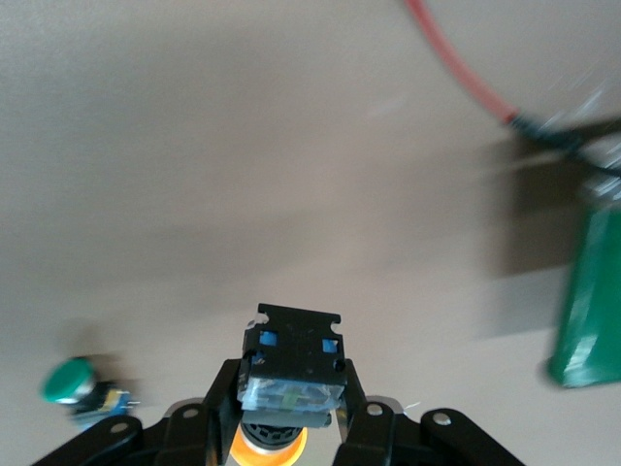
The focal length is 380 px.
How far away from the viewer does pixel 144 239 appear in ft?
0.86

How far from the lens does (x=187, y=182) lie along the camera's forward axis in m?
0.24

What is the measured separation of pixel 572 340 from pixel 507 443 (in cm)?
27.7

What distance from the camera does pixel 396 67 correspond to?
208 millimetres

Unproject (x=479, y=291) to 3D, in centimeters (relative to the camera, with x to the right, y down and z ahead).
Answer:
(13.5, 4.4, 30.5)

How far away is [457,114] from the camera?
22.5 centimetres

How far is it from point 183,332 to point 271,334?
210 millimetres

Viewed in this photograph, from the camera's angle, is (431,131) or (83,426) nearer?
(431,131)

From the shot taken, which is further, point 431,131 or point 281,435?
point 431,131

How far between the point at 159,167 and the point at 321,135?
0.10 metres

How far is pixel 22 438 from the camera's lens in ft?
1.28

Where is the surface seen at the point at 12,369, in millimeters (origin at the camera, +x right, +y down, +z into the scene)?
(-269, 118, 332)

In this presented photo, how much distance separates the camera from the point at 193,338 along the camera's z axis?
32.0 centimetres

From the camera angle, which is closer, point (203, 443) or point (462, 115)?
point (203, 443)

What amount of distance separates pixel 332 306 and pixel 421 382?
140 mm

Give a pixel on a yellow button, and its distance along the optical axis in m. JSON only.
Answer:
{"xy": [291, 375], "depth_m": 0.122}

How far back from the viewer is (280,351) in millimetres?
128

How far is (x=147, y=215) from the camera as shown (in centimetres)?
25.3
